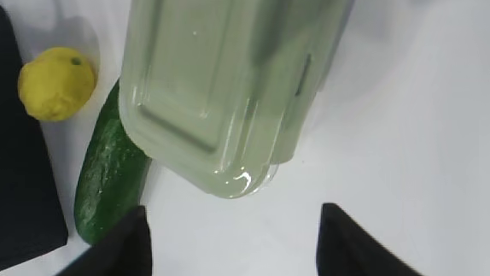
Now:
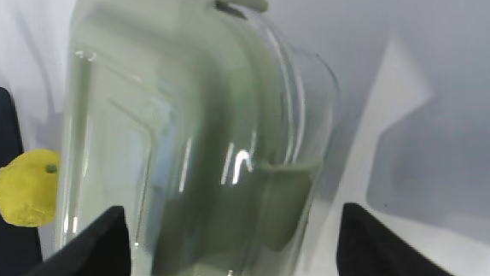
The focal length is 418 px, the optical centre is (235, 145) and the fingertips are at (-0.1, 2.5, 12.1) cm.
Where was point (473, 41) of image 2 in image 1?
out of view
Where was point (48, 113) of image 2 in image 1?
[55, 20]
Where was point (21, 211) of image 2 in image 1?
[50, 100]
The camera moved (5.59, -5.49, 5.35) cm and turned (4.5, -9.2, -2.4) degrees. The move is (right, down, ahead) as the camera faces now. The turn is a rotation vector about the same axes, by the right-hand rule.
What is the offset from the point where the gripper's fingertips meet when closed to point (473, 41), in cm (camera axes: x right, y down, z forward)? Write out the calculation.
Same point in image 1: out of view, so can't triangulate
Depth ≈ 11.0 cm
Right of the camera = (x − centre x) × depth ÷ focal length = (473 − 235) × 11.0 ÷ 418 = 6.3 cm
Down from the camera = (y − centre y) × depth ÷ focal length = (41 − 145) × 11.0 ÷ 418 = -2.7 cm
Offset = (right, down, depth) − fingertips = (6.3, -2.7, 11.0) − (-0.1, 2.5, 12.1) = (6.4, -5.2, -1.1) cm
If I closed now, would that point be between the fingertips? no
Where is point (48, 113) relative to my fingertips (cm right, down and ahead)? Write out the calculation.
Same point in image 1: (55, 20)
Lens distortion: small
Corrected for the turn = (55, 20) rotated by (-4.5, 9.2, 2.4) degrees = (137, 55)
Shift in x = 137 − 48 = 89 px
Pixels from centre = 137 − 235 = -98 px
Depth = (focal length × move right − pixels from centre × move ahead) ÷ shift = (418 × 5.59 − (-98) × 5.35) ÷ 89 = (2336.62 − (-524.3)) ÷ 89 = 2860.92 ÷ 89 = 32.1 cm
Right of the camera ≈ -14.2 cm
Down from the camera ≈ -2.4 cm
Offset = (right, down, depth) − fingertips = (-14.2, -2.4, 32.1) − (-0.1, 2.5, 12.1) = (-14.1, -4.9, 20.0) cm
If I closed now, would that point be between the fingertips? no
